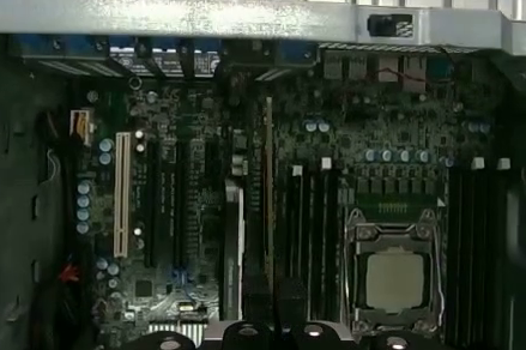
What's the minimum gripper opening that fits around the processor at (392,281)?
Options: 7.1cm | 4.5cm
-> 4.5cm
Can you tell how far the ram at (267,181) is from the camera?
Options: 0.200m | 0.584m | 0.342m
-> 0.342m
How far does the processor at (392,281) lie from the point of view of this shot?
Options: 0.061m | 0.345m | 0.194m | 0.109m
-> 0.345m
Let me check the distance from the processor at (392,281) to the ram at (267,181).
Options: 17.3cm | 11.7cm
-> 11.7cm
